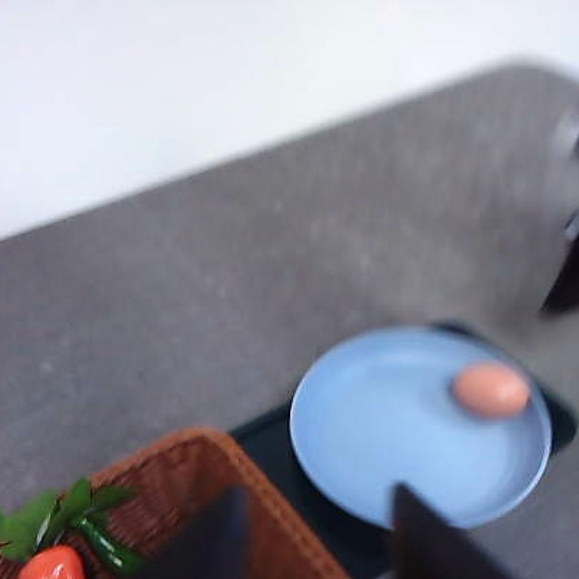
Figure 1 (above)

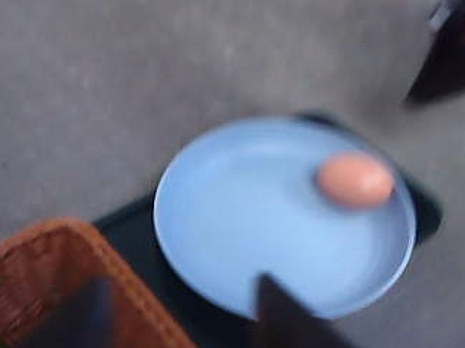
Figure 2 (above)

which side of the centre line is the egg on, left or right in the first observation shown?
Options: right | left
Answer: right
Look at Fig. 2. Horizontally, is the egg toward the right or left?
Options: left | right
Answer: right
